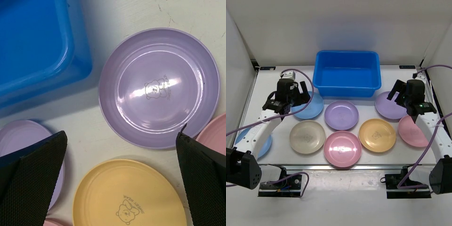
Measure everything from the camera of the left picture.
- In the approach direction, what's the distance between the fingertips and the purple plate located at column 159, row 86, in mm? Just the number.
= 163
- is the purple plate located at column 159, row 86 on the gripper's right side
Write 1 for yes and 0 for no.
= 1
